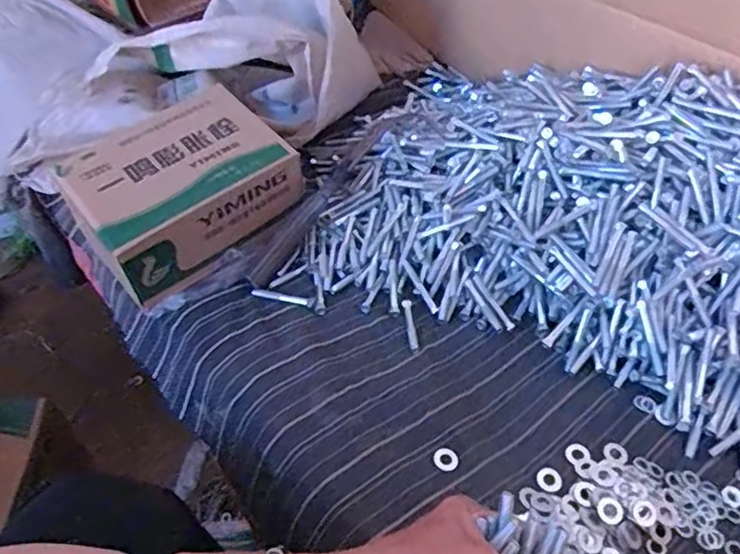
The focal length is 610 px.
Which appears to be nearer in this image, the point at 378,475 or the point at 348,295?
the point at 378,475

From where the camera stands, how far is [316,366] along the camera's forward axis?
0.48 meters

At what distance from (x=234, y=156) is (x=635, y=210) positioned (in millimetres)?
344

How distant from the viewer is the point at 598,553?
39.0 cm

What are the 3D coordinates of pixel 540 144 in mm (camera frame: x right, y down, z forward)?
(153, -119, 551)

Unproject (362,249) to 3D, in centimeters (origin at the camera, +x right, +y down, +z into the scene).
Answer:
(-0.7, -2.6, 57.0)

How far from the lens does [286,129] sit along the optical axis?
66.1 cm

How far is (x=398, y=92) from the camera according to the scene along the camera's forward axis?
30.67 inches

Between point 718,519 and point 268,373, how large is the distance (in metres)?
0.33

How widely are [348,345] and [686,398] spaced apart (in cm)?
26.1

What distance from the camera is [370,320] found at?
0.53 meters

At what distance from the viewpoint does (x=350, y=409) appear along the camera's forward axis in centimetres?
45.3

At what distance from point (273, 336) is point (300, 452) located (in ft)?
0.35

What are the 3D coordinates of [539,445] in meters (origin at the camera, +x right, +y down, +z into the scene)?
(0.124, 0.124, 0.449)

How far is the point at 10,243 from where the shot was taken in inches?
46.76

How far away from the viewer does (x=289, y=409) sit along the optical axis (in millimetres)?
457

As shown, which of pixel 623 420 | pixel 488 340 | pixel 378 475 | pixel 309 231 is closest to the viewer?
pixel 378 475

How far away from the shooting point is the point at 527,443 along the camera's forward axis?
1.476ft

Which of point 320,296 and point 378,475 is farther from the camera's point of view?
point 320,296

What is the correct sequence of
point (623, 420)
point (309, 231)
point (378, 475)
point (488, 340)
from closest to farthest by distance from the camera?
point (378, 475) < point (623, 420) < point (488, 340) < point (309, 231)

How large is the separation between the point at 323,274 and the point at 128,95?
334 millimetres

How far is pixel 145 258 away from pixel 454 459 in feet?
0.95
